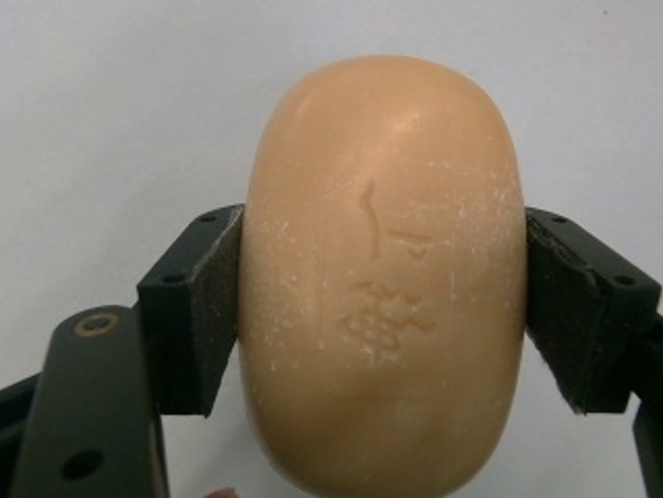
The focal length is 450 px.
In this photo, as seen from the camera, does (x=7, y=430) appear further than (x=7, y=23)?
No

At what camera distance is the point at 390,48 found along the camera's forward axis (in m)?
0.17

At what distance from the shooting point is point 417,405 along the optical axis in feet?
0.26

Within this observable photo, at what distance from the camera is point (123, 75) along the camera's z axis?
167 mm

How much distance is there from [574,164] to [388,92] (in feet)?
0.36

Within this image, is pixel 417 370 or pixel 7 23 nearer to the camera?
pixel 417 370

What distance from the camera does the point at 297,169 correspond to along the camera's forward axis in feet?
0.29

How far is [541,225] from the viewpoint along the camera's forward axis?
0.307 feet

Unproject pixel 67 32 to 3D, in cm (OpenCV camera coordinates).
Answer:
(-9.8, -8.0, 17.0)

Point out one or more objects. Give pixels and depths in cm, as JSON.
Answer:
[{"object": "tan oval soap bar", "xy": [382, 281], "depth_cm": 7.9}]

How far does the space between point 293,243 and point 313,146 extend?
19 millimetres

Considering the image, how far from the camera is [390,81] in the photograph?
0.09 m

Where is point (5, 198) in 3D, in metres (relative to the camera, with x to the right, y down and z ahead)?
(-0.112, -0.017, 0.158)

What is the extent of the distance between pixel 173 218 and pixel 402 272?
0.10m

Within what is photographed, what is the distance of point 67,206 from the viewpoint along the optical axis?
0.519ft

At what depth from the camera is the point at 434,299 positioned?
0.08m

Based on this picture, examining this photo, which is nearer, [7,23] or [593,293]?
[593,293]

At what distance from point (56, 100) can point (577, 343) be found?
18.1 centimetres
